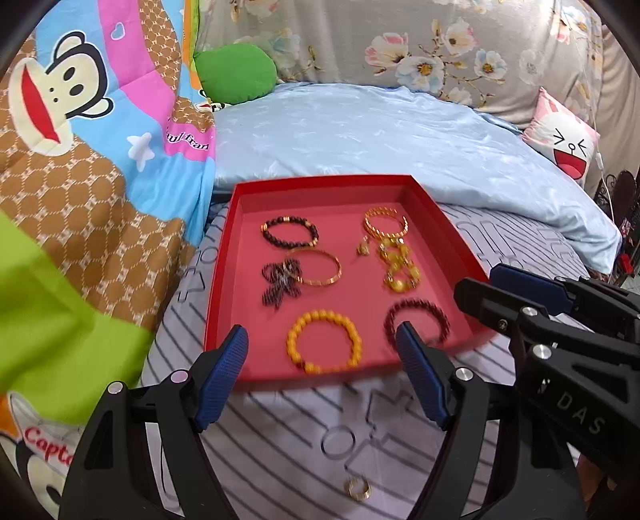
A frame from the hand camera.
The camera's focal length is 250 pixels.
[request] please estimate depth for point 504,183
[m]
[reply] It's about 0.364 m away.
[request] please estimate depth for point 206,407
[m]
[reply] It's about 0.065 m away.
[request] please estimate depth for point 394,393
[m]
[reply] It's about 0.171 m away.
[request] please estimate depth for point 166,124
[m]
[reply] It's about 0.319 m away.
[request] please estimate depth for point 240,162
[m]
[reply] It's about 0.350 m away.
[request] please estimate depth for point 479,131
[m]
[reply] It's about 0.628 m away.
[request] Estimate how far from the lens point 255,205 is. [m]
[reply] Approximately 0.316 m.
